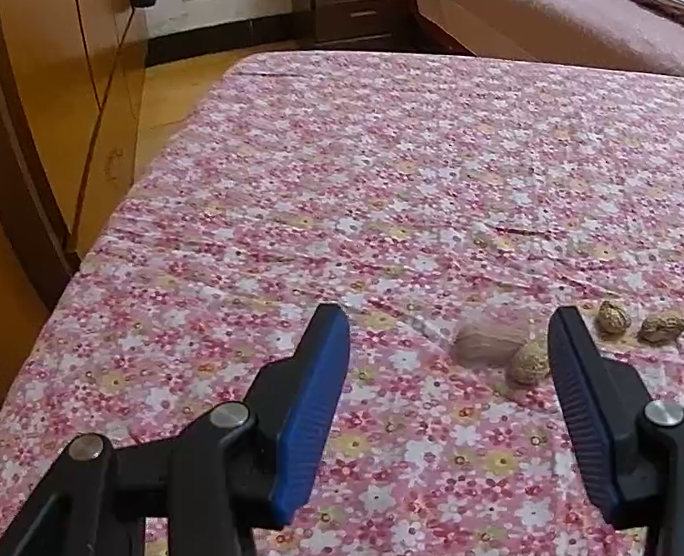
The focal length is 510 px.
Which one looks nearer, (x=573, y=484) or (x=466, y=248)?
(x=573, y=484)

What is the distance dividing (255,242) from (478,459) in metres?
0.177

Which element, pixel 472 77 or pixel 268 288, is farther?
pixel 472 77

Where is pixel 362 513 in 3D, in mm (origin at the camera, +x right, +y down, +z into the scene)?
(4, 92, 186)

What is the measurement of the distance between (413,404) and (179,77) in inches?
76.63

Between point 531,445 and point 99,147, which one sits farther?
point 99,147

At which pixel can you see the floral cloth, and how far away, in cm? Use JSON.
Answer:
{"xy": [461, 177], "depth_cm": 33.6}

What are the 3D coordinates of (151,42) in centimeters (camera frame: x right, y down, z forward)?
(-84.9, -92.6, 188.9)

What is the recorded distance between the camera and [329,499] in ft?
0.627

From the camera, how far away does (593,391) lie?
8.0cm

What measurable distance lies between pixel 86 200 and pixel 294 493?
78.3cm

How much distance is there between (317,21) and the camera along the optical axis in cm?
172.1

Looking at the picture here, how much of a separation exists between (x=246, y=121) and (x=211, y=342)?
8.80 inches

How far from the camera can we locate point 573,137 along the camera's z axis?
0.362 m

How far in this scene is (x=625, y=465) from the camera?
6.5 centimetres

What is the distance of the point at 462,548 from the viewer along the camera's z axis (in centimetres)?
17.1

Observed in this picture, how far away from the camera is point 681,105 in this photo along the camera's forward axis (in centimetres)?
40.0

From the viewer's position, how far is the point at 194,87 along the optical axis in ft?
5.852
